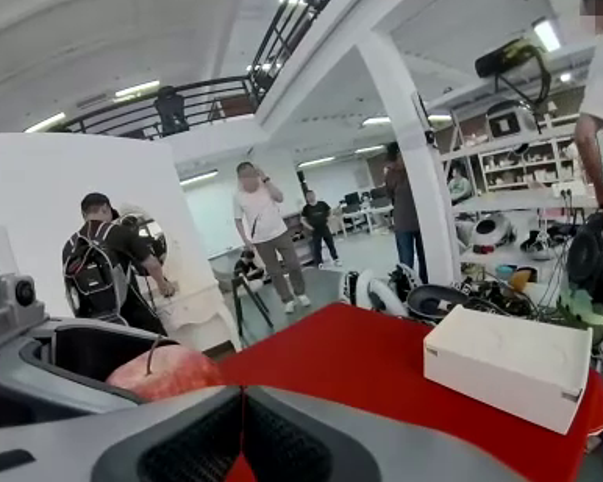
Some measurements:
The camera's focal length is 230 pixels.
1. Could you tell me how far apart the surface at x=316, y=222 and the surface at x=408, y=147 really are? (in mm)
2623
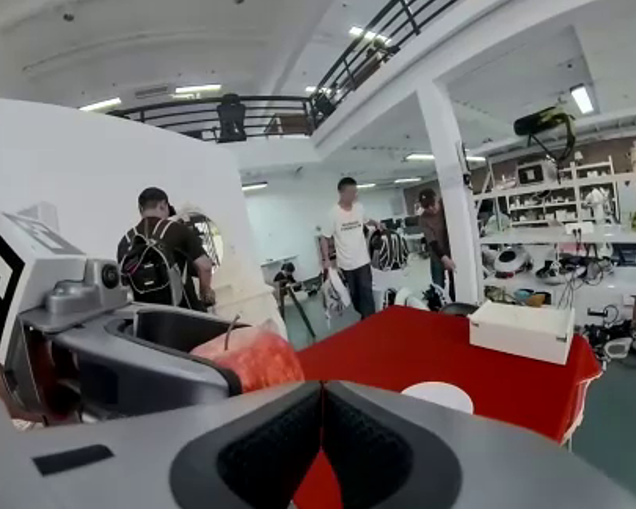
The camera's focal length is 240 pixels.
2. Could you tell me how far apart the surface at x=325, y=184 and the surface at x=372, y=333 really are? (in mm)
5151
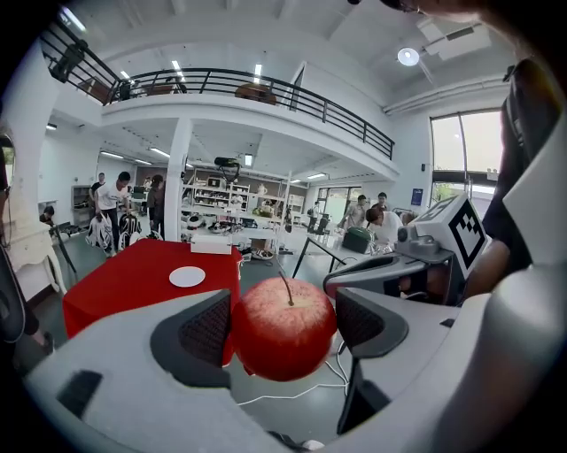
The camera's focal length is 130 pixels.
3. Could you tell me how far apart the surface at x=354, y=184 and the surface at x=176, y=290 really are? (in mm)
5887
